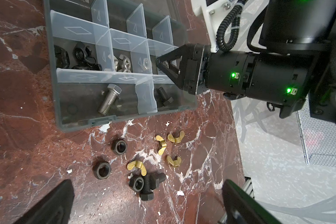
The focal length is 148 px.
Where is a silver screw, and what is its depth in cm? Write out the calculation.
Location: (109, 101)
Opposite edges: (99, 113), (116, 85)
Size in pixels = sqrt((116 - 99)^2 + (113 - 85)^2) = 33 px
Real size ≈ 5.1 cm
Depth = focal length * real size / size in pixels = 148 * 5.1 / 33 = 22.9 cm
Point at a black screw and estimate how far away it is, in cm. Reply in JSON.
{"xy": [164, 96], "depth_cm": 33.7}
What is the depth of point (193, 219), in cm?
37.0
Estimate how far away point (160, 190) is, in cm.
31.5
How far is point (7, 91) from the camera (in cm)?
18.0
